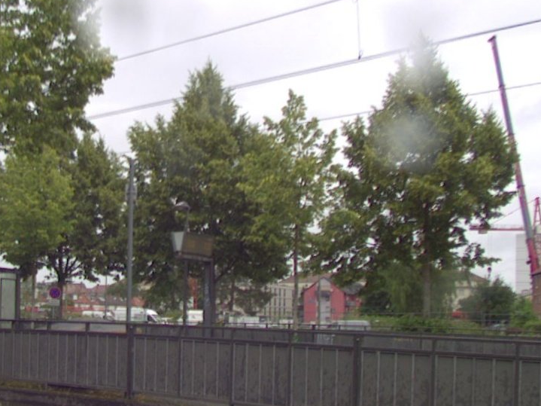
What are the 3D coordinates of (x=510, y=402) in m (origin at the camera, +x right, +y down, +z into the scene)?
(2.09, 1.75, 7.30)

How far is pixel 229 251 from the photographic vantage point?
3773cm

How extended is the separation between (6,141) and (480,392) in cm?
685

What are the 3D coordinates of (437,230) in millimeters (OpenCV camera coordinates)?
(6408, 1147, 32638)

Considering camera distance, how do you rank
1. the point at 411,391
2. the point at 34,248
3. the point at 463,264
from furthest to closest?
the point at 463,264 → the point at 34,248 → the point at 411,391

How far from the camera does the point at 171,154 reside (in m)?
36.1

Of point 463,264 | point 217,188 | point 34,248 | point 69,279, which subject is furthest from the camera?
point 69,279

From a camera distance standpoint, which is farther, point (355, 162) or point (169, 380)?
point (355, 162)

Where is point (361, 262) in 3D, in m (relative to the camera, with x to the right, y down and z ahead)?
(3.63, 2.46, 33.01)

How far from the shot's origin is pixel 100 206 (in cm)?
3921

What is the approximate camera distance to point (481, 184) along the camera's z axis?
30.0 metres

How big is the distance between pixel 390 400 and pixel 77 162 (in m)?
36.2

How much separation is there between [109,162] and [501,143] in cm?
2010

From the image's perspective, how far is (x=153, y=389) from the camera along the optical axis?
29.4ft

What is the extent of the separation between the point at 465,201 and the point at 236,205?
8958 millimetres

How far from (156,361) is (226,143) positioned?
984 inches

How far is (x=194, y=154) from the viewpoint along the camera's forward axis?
33.8 m

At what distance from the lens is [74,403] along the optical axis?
9.20 m

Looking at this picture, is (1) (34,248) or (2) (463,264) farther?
(2) (463,264)

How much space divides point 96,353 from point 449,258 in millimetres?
25265

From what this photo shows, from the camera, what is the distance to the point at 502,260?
32195 mm

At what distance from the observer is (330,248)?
3254cm

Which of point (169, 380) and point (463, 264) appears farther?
point (463, 264)
